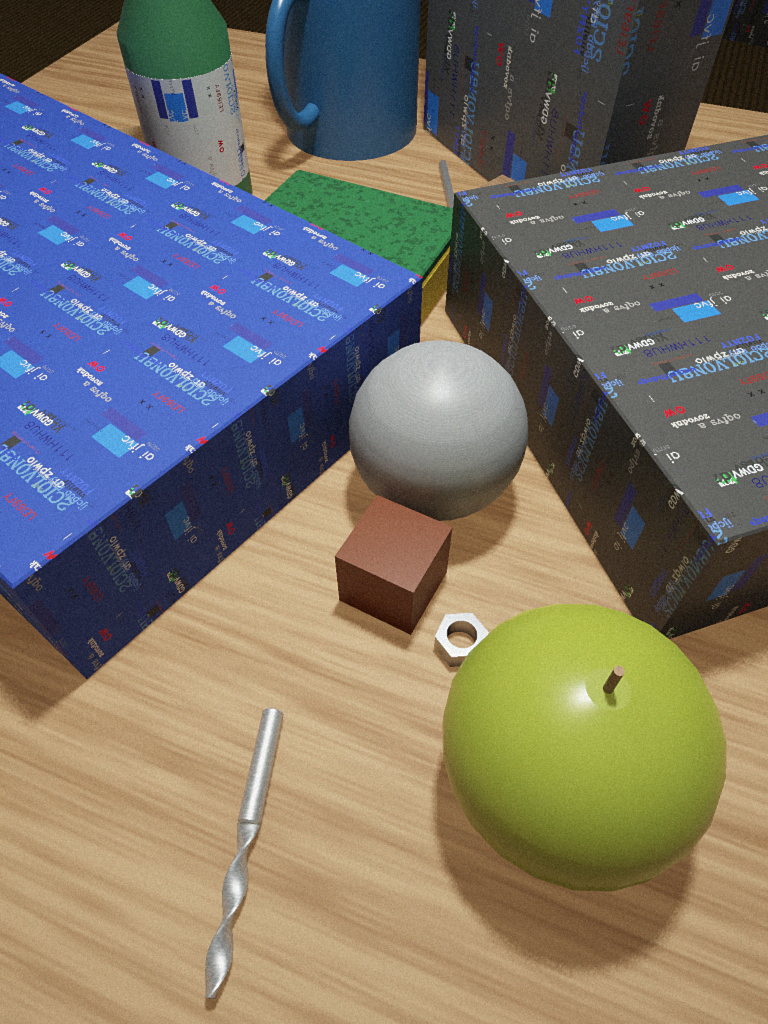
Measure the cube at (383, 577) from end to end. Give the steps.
Physical size ≈ 4.1 cm
Opposite edges: (366, 613), (416, 512)
Size in the image = √((416 - 366)² + (613 - 512)²) = 113 px
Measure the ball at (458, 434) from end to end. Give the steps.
Physical size ≈ 6.3 cm
Opposite edges: (357, 393), (522, 461)
Size in the image = √((522 - 357)² + (461 - 393)²) = 178 px
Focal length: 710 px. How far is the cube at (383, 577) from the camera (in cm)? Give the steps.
Depth = focal length · physical size / size in the image = 710 · 4.1 / 113 = 25.8 cm
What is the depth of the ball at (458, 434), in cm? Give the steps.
Depth = focal length · physical size / size in the image = 710 · 6.3 / 178 = 25.1 cm
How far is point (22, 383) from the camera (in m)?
0.242
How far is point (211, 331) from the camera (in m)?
0.258
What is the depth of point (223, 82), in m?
0.368
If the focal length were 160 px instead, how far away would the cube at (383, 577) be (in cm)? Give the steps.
Depth = focal length · physical size / size in the image = 160 · 4.1 / 113 = 5.8 cm
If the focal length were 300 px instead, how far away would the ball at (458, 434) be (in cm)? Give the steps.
Depth = focal length · physical size / size in the image = 300 · 6.3 / 178 = 10.6 cm
